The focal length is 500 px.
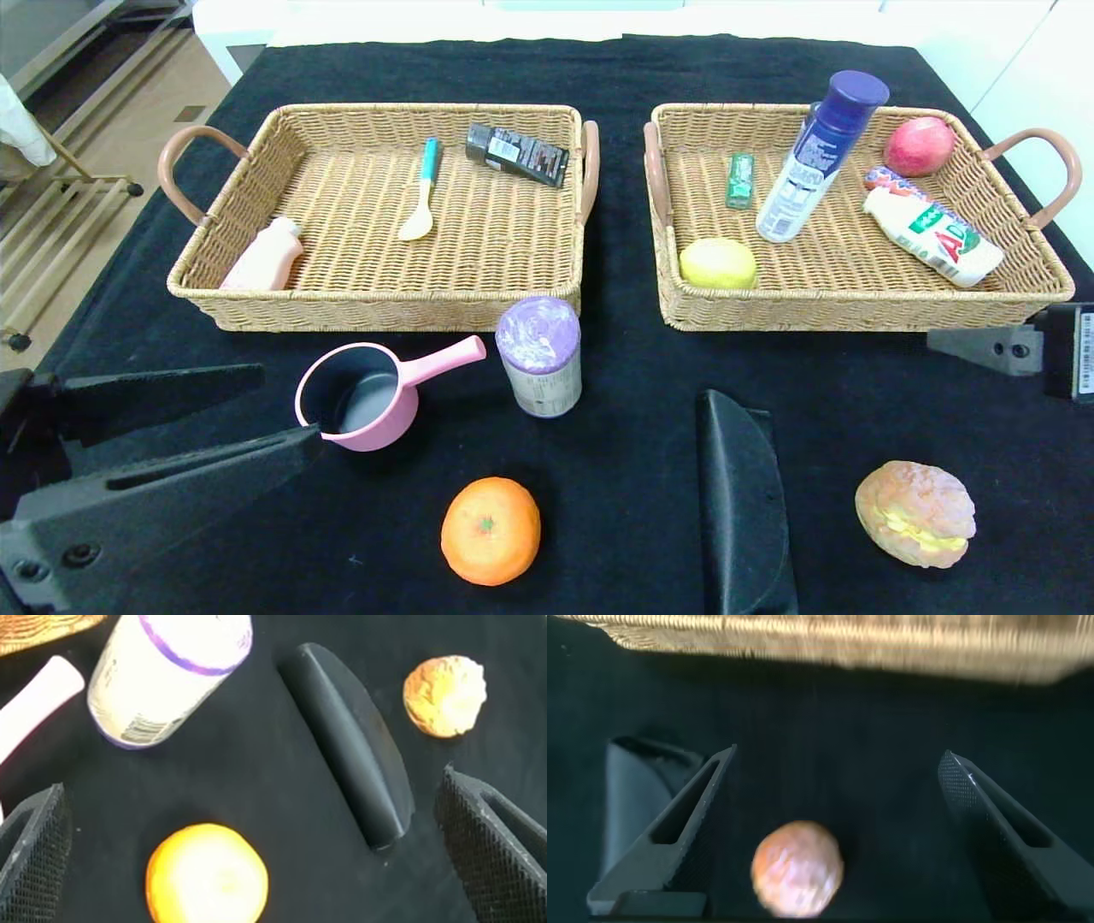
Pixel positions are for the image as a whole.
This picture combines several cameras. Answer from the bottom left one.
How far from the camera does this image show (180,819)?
32.6cm

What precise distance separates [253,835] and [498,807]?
0.256 meters

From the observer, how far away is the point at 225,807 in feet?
1.147

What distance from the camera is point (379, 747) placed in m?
0.413

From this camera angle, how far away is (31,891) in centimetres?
8.7

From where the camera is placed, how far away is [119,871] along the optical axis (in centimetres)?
29.2

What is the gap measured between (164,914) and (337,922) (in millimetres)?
149

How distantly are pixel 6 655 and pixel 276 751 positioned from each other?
0.202 meters

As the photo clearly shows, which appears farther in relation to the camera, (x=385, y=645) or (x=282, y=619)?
(x=385, y=645)

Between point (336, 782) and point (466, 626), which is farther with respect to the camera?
point (466, 626)

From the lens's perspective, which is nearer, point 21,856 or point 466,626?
point 21,856

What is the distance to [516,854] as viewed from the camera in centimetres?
9.6

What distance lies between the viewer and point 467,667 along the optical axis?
0.500 meters

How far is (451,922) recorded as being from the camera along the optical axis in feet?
1.450

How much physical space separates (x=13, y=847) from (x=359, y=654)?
17.26 inches

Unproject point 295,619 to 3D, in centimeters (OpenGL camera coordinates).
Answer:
(1.7, 13.2, -45.4)

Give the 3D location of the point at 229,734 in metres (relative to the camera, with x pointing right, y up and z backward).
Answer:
(-0.034, 0.026, -0.373)
